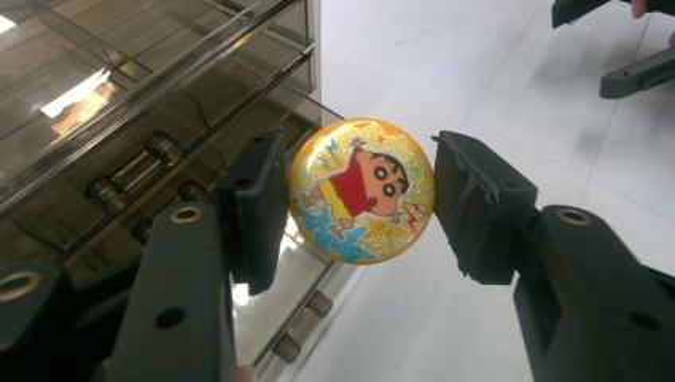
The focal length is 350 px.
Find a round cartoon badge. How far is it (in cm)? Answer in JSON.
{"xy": [362, 175], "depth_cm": 9.8}
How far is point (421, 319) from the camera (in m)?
0.181
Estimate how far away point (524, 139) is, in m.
0.251
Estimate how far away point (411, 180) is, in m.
0.101
